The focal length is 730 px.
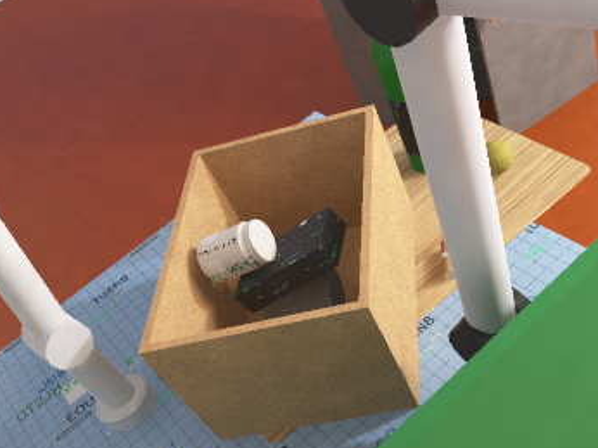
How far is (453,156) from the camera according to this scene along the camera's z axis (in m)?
0.622

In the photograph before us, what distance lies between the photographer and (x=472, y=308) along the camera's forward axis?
0.776 m

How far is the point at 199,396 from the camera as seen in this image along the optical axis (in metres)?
0.989

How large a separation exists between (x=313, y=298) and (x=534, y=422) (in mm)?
441

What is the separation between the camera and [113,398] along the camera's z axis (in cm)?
112.8

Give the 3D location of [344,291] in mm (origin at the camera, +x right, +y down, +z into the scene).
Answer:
(74, 109, 1180)

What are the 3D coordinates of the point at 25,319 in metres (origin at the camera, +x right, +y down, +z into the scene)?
(-0.355, 0.129, 1.018)

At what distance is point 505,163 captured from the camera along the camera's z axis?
120.6 cm

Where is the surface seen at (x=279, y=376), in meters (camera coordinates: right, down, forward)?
(-0.025, 0.196, 0.943)

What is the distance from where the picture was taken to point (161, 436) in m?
1.117

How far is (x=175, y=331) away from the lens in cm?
100.3

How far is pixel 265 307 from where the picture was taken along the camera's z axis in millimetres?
1119

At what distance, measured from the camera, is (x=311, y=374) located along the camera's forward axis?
93.5 cm
